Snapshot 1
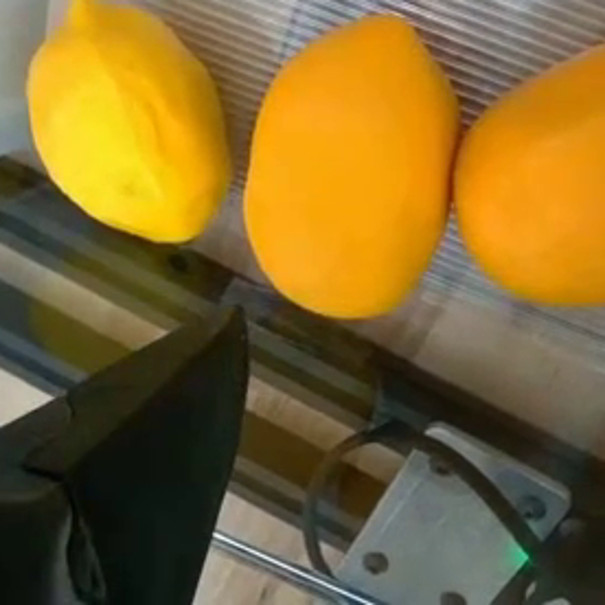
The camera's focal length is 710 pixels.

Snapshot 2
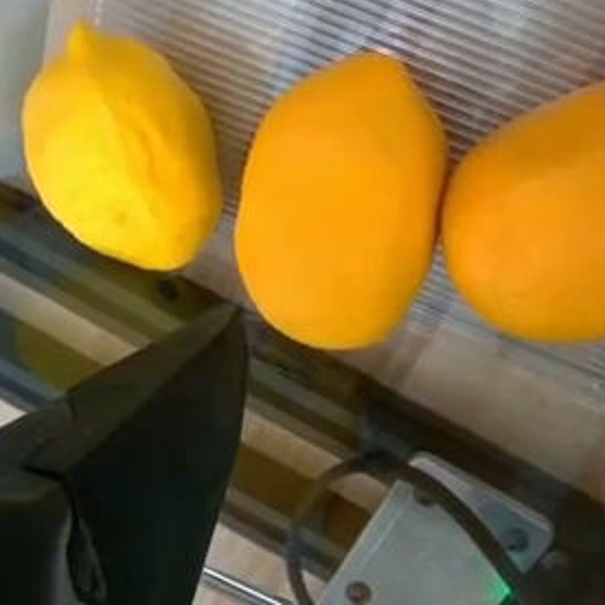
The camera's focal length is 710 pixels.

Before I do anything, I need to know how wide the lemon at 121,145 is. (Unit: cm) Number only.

6.1

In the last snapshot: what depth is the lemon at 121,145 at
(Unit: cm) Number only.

18.2

